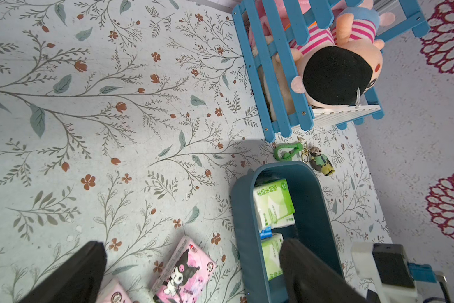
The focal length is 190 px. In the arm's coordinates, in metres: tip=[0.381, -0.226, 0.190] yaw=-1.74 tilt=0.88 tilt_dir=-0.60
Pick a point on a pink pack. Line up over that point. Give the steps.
Pink pack: at (183, 279)
Where the gripper would land: (132, 223)
Offset right in the picture ≈ 0.061 m
Offset up in the picture ≈ -0.061 m
Picture right, in the arm's axes = (cos(yaw), sin(yaw)) = (cos(-1.74), sin(-1.74)) = (-0.168, -0.986)
Picture up, in the arm's axes = (-sin(yaw), cos(yaw)) = (0.986, -0.168)
Move = offset right × picture right + offset up × picture up = 0.061 × (-0.168, -0.986) + (-0.061) × (0.986, -0.168) = (-0.070, -0.050) m
Goal = tip + move = (0.381, -0.226) + (-0.070, -0.050) = (0.311, -0.276) m
Distance to move = √((-0.070)² + (-0.050)²) = 0.086 m
Already lined up (within 0.02 m)? 0.086 ≥ 0.02, so no
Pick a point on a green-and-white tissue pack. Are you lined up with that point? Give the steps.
Green-and-white tissue pack: at (272, 198)
Where the gripper would land: (132, 223)
Offset right in the picture ≈ 0.193 m
Offset up in the picture ≈ 0.031 m
Picture right, in the arm's axes = (cos(yaw), sin(yaw)) = (cos(-1.74), sin(-1.74)) = (-0.168, -0.986)
Picture up, in the arm's axes = (-sin(yaw), cos(yaw)) = (0.986, -0.168)
Move = offset right × picture right + offset up × picture up = 0.193 × (-0.168, -0.986) + 0.031 × (0.986, -0.168) = (-0.002, -0.196) m
Goal = tip + move = (0.381, -0.226) + (-0.002, -0.196) = (0.379, -0.422) m
Distance to move = √((-0.002)² + (-0.196)²) = 0.196 m
Lined up (within 0.02 m)? 0.196 ≥ 0.02, so no
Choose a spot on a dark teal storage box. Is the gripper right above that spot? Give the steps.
Dark teal storage box: at (311, 231)
Where the gripper would land: (132, 223)
Offset right in the picture ≈ 0.317 m
Offset up in the picture ≈ -0.022 m
Picture right, in the arm's axes = (cos(yaw), sin(yaw)) = (cos(-1.74), sin(-1.74)) = (-0.168, -0.986)
Picture up, in the arm's axes = (-sin(yaw), cos(yaw)) = (0.986, -0.168)
Move = offset right × picture right + offset up × picture up = 0.317 × (-0.168, -0.986) + (-0.022) × (0.986, -0.168) = (-0.075, -0.309) m
Goal = tip + move = (0.381, -0.226) + (-0.075, -0.309) = (0.306, -0.535) m
Distance to move = √((-0.075)² + (-0.309)²) = 0.318 m
Lined up (within 0.02 m)? 0.318 ≥ 0.02, so no
